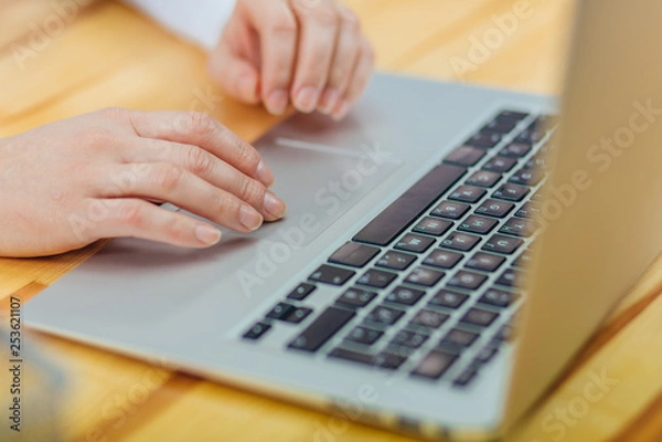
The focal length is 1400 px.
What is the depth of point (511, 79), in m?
0.976
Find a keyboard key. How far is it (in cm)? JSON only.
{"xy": [409, 206], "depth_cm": 77.3}
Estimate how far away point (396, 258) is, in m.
0.714
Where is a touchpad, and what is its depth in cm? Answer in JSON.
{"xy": [319, 182], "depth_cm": 82.1}
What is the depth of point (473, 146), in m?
0.847
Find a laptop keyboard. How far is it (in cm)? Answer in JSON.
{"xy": [433, 265], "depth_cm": 70.4}
